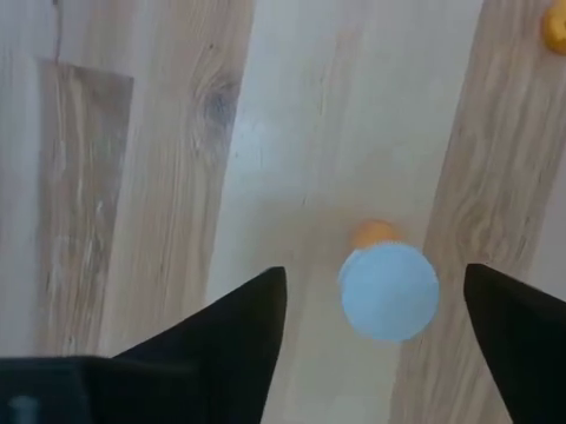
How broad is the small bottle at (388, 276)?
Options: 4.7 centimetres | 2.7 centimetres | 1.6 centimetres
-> 2.7 centimetres
